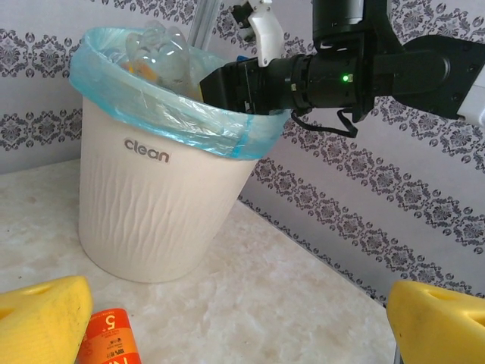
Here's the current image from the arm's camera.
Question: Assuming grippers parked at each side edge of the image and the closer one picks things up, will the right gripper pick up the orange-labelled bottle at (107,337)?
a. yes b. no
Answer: b

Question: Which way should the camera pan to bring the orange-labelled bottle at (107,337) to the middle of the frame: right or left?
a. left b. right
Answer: a

